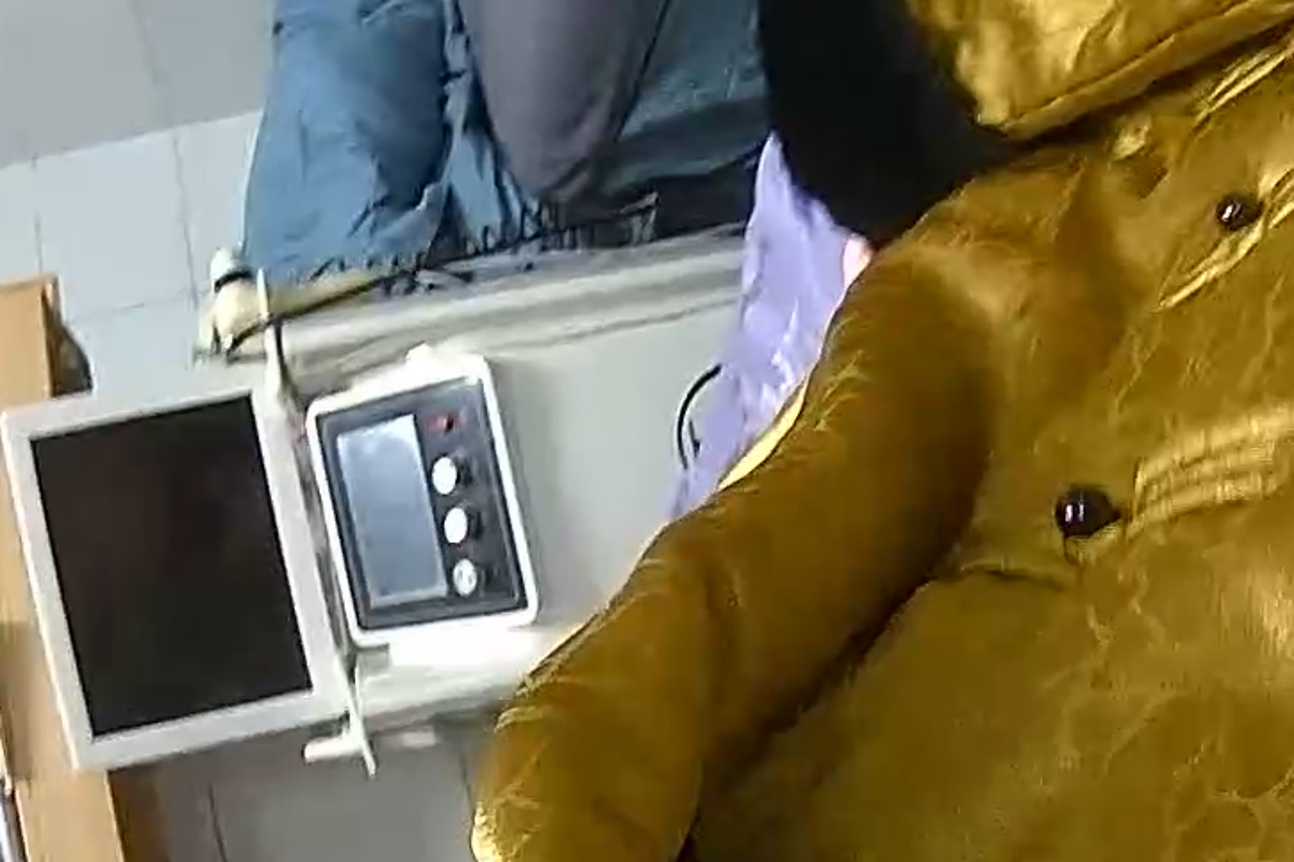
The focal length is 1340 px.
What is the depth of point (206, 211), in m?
2.450
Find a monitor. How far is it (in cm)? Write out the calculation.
Position in the image: (163, 518)
Edges: (139, 398), (212, 747)
Span in pixels = sqrt((212 - 139)^2 + (747 - 398)^2) = 357 px
Actual span ≈ 34.2 cm
Depth = focal length * actual span / span in pixels = 1340 * 34.2 / 357 = 128.4 cm
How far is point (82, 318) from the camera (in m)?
2.387
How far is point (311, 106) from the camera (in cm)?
166.5
